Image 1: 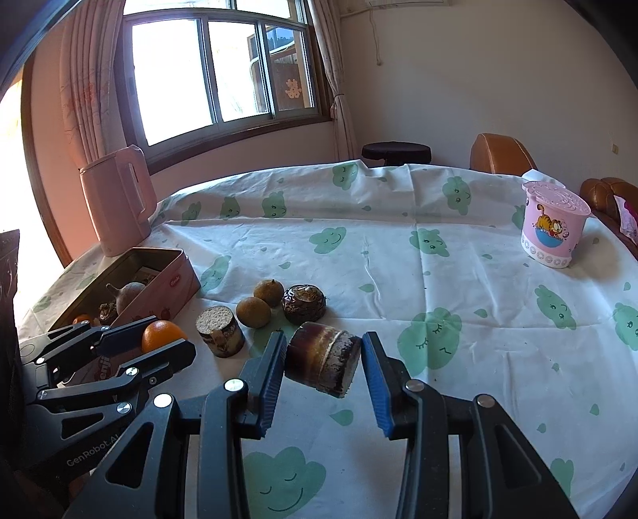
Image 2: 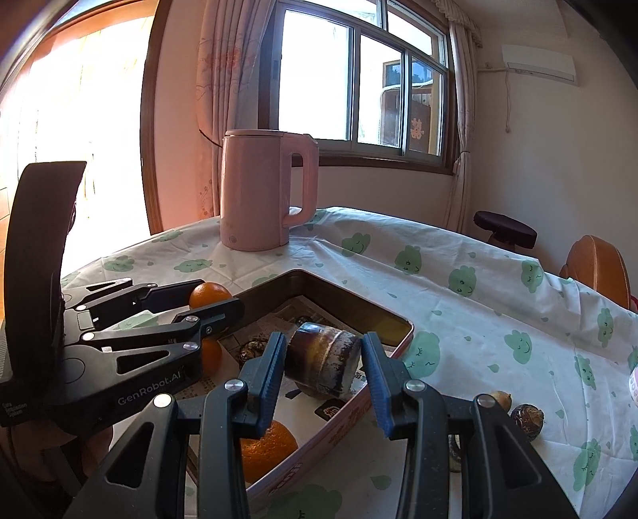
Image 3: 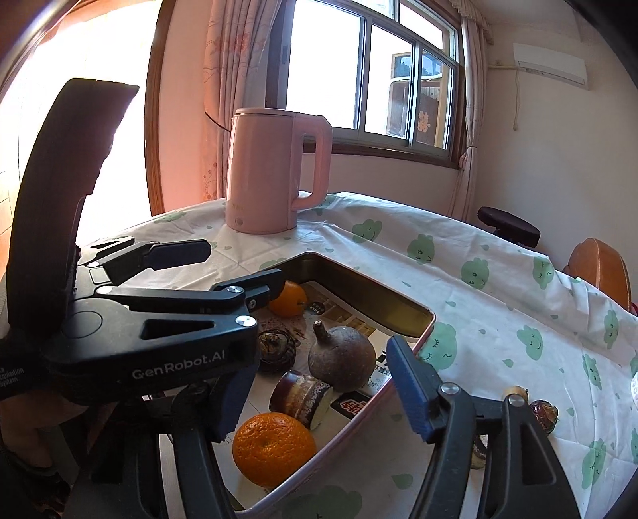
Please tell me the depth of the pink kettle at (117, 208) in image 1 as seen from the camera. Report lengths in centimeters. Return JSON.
{"value_cm": 36.0}
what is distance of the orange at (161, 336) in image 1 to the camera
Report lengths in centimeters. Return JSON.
{"value_cm": 13.1}
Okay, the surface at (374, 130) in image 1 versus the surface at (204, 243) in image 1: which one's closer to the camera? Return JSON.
{"value": "surface at (204, 243) in image 1"}
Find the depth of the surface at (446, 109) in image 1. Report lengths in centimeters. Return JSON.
{"value_cm": 163.3}
